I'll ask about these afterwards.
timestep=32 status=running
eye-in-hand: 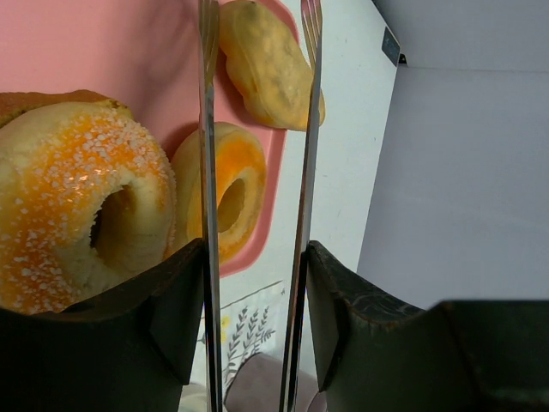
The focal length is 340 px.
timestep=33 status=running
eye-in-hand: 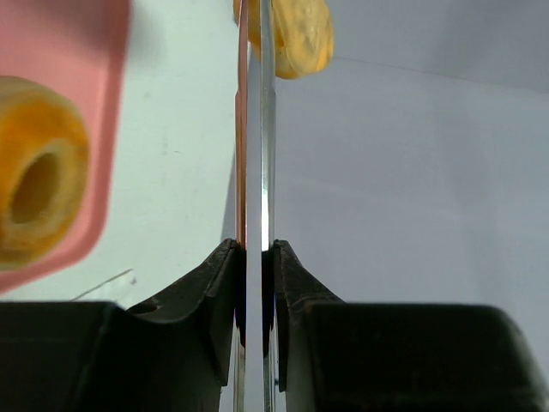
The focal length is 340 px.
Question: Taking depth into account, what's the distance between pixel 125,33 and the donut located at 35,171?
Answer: It's about 14.6 centimetres.

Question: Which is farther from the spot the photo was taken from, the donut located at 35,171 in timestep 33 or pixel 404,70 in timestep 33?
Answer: Pixel 404,70 in timestep 33, by depth.

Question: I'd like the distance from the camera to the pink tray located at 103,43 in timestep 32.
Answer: Maybe 16.5 centimetres.

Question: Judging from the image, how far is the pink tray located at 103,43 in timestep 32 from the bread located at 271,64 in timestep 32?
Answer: Looks like 10.2 centimetres.

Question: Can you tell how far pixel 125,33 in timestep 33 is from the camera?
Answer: 26.3 centimetres, roughly.

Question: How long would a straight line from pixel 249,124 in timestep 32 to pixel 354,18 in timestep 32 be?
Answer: Close to 24.0 centimetres.

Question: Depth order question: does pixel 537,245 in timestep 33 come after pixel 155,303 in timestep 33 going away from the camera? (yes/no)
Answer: Yes.

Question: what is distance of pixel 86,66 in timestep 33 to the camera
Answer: 23.1 centimetres.

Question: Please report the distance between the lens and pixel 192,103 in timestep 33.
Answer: I'd say 42.1 centimetres.

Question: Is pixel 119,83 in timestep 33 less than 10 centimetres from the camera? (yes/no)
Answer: No.

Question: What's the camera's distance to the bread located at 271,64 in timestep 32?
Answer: Looks like 22.2 centimetres.

